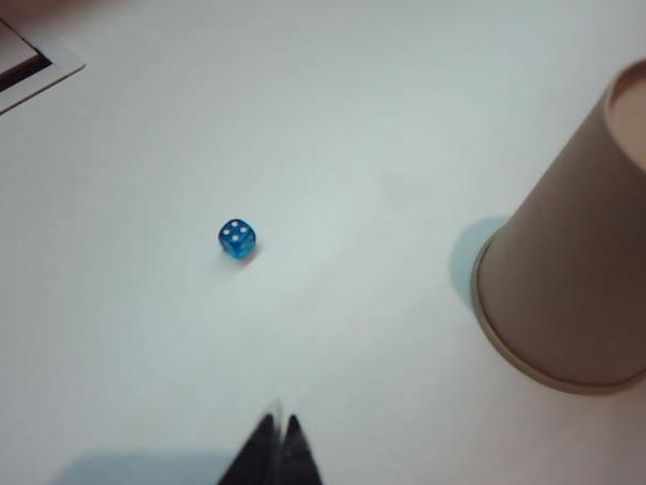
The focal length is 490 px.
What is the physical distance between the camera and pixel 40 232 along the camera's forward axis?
0.710 ft

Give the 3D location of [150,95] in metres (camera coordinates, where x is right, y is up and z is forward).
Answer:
(-0.092, 0.078, 0.263)

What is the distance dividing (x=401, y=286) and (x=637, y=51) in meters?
0.208

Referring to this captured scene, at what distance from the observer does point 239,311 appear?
0.641 ft

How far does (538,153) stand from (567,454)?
5.38 inches

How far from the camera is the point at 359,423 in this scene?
17.2 cm

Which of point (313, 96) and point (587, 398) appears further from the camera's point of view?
point (313, 96)

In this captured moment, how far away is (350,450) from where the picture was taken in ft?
0.550

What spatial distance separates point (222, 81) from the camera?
0.268 m

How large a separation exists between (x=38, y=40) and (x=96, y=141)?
0.317 feet

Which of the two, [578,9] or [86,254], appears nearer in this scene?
[86,254]

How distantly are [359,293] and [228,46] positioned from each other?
173 mm

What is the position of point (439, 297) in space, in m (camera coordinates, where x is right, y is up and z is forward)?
(0.047, -0.022, 0.198)

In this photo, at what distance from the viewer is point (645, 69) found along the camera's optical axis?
0.429 ft

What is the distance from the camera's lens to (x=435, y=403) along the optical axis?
175mm

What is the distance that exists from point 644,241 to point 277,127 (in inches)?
6.89

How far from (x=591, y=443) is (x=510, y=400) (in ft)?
0.094

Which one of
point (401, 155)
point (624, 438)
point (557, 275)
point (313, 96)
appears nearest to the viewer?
point (557, 275)

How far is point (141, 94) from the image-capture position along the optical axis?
0.263m

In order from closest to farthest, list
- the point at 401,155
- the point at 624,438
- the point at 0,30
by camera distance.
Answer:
the point at 624,438 < the point at 401,155 < the point at 0,30

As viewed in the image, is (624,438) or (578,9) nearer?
(624,438)

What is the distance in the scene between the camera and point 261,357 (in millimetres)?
185

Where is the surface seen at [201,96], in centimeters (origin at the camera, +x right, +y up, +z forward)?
(-6.4, 7.7, 26.2)
